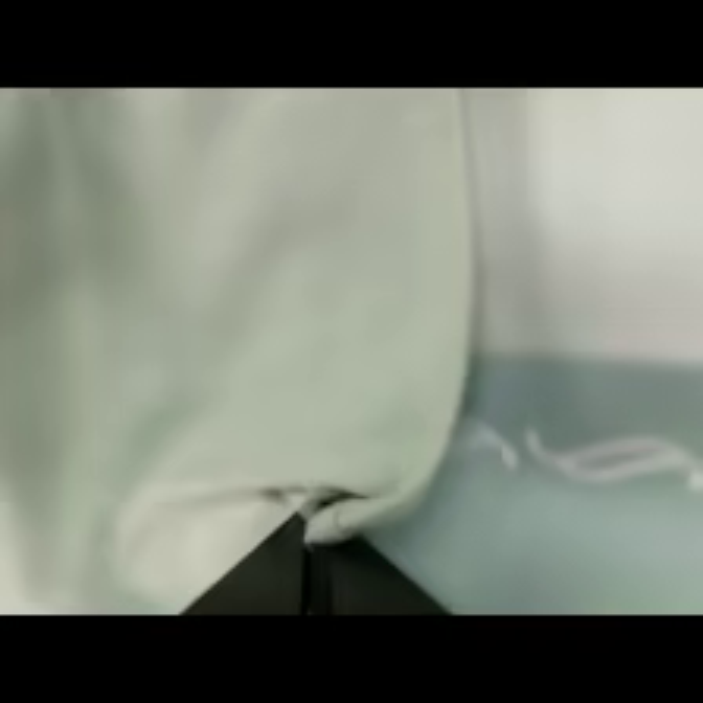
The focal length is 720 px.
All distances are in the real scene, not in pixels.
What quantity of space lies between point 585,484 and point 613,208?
0.063m

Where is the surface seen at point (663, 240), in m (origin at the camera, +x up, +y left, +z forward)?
(0.027, -0.064, 0.129)

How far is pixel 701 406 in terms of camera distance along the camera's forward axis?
141 mm

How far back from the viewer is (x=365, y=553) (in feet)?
0.527

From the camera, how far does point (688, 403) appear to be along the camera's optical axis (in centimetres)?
14.1

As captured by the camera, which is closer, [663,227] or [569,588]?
[663,227]

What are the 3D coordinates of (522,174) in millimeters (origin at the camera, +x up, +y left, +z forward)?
(42, -42, 140)

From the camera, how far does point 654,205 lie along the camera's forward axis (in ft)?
0.416

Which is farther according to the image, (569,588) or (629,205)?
(569,588)

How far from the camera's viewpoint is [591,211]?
0.134m

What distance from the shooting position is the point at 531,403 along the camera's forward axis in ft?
0.530

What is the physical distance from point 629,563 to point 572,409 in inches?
1.51

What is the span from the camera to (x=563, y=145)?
0.132 m

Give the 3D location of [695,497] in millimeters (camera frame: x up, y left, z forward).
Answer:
(-22, -80, 149)

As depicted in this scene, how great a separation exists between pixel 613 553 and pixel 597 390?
4.0 centimetres

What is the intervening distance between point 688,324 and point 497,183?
0.149ft

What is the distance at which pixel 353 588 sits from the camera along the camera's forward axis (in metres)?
0.144

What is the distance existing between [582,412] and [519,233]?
41 mm

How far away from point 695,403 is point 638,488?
0.024 m

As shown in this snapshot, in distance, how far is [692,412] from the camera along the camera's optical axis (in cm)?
14.2
